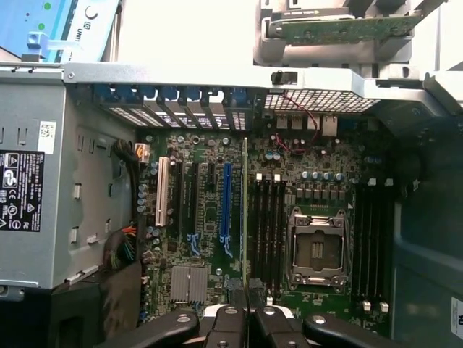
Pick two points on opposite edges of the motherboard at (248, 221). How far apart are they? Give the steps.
Real size ≈ 30.7 cm
Edge pixels: (146, 217), (391, 227)
Size in pixels = sqrt((391 - 146)^2 + (227 - 217)^2) = 245 px
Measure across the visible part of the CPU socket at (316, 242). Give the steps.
Real size ≈ 8.3 cm
Edge pixels: (315, 284), (318, 216)
Size in pixels = sqrt((318 - 315)^2 + (284 - 216)^2) = 68 px
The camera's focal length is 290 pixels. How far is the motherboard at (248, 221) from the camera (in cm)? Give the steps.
Depth = focal length * real size / size in pixels = 290 * 30.7 / 245 = 36.3 cm
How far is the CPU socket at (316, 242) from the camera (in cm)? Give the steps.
Depth = focal length * real size / size in pixels = 290 * 8.3 / 68 = 35.4 cm
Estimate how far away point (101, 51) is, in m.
0.362
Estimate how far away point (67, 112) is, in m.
0.231
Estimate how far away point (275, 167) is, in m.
0.360
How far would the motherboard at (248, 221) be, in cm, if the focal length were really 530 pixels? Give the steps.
Depth = focal length * real size / size in pixels = 530 * 30.7 / 245 = 66.4 cm
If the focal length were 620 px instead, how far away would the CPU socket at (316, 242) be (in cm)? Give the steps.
Depth = focal length * real size / size in pixels = 620 * 8.3 / 68 = 75.7 cm
